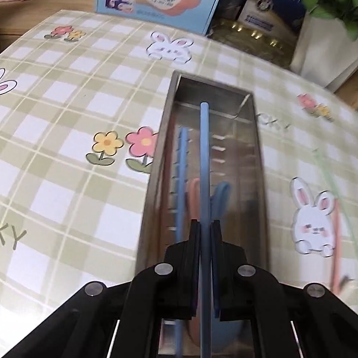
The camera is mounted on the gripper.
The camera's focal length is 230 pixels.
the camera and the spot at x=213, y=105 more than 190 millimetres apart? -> Yes
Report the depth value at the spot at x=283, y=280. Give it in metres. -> Approx. 0.185 metres
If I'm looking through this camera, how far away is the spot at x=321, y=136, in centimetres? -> Approx. 30.2 centimetres
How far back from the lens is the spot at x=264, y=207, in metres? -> Approx. 0.172 metres
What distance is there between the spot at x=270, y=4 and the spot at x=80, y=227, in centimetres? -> Approx. 66.1 centimetres
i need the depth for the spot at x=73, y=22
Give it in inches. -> Approx. 12.4 inches
